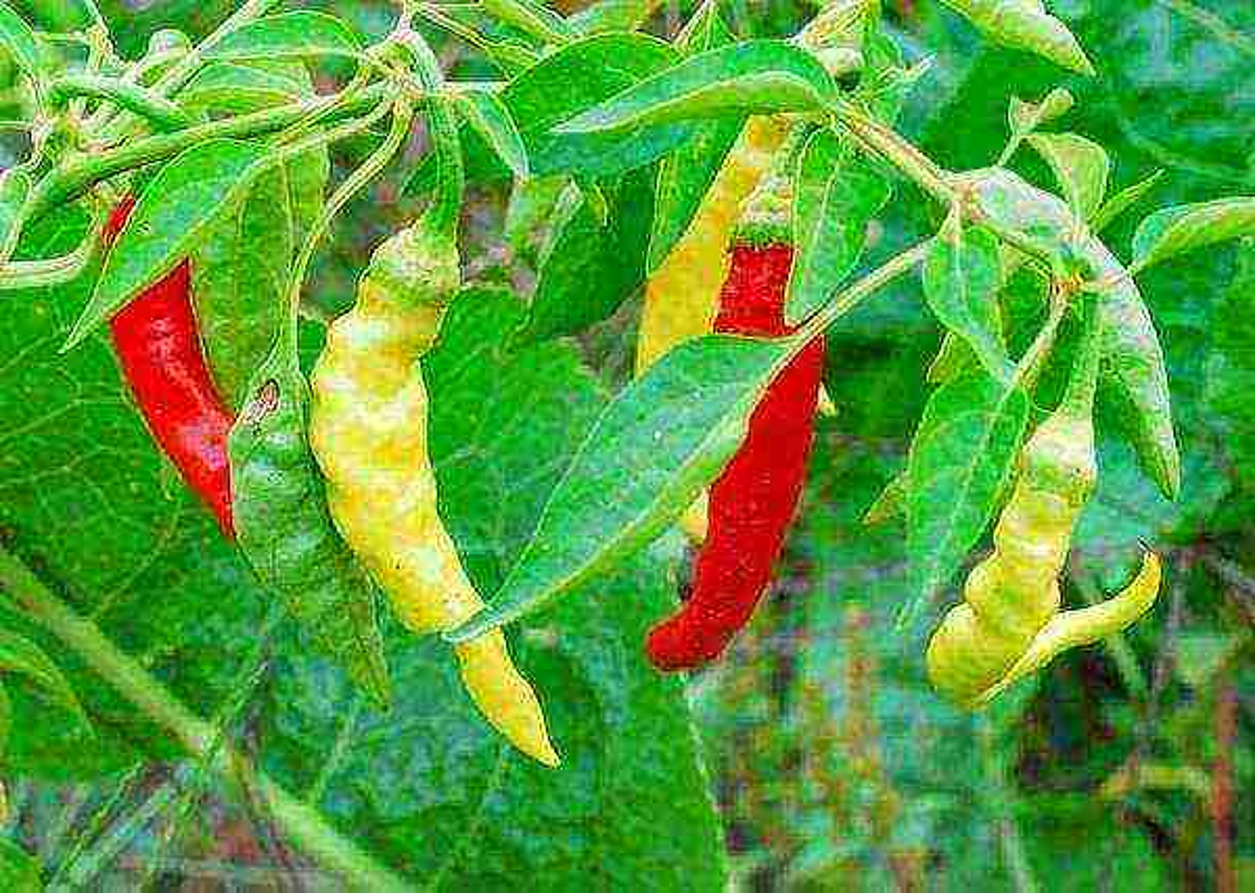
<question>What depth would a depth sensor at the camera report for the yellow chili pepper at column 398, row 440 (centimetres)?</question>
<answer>61.2 cm</answer>
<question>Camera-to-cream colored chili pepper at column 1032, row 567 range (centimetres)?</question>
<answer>59.1 cm</answer>
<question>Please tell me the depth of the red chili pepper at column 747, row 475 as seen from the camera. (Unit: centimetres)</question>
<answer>64.5 cm</answer>
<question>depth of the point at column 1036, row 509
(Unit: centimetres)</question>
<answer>58.7 cm</answer>
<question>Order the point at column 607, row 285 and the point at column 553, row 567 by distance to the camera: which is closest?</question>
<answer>the point at column 553, row 567</answer>
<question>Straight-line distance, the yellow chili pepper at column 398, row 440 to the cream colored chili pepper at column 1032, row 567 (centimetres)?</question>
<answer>11.0 cm</answer>
